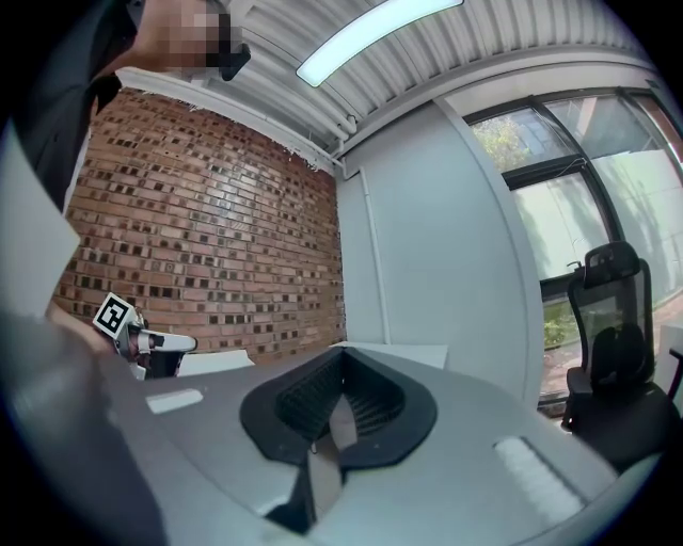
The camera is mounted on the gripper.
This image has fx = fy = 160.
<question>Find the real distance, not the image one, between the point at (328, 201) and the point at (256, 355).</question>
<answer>~143.8 cm</answer>
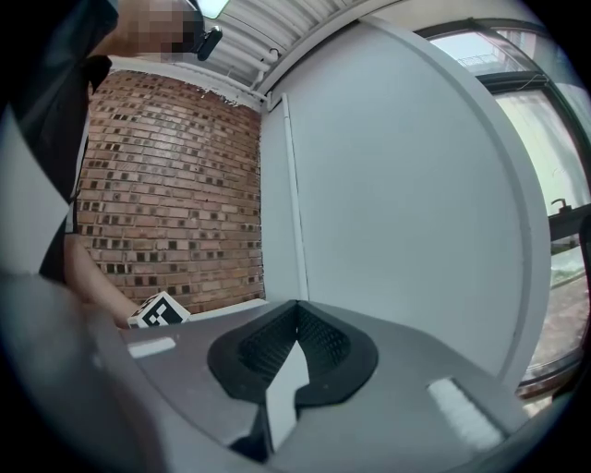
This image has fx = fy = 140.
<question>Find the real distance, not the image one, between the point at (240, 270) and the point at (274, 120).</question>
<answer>~122.1 cm</answer>
